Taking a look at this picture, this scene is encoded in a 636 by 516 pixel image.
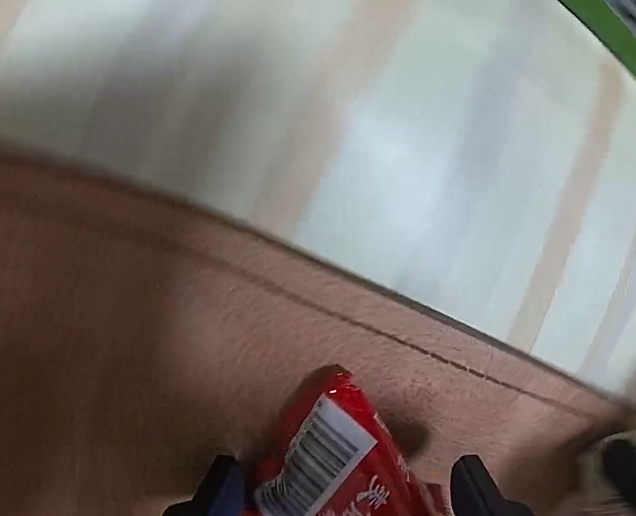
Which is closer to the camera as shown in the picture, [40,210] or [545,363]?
[40,210]

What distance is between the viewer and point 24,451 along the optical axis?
0.095m

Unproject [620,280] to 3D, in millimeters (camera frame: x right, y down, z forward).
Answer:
(119, 3, 140)

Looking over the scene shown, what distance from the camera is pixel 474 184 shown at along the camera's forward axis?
0.388 ft

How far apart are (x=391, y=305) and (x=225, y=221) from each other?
2.04 inches

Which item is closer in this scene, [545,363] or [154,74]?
[154,74]

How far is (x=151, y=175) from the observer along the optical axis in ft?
0.320

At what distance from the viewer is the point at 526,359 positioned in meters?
0.134

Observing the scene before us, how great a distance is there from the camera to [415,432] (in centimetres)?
12.9

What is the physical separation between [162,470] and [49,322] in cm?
5.3

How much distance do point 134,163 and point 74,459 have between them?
84mm

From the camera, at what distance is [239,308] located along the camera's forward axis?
4.37 inches

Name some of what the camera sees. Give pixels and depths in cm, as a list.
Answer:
- striped cloth (249, 86): 10.0 cm
- red snack packet (367, 494): 10.6 cm

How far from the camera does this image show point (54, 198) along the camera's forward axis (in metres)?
0.092

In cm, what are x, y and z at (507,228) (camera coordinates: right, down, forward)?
(5.7, -1.1, 12.3)

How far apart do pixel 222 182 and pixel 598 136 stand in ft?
0.425

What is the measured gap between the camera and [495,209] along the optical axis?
0.398 feet
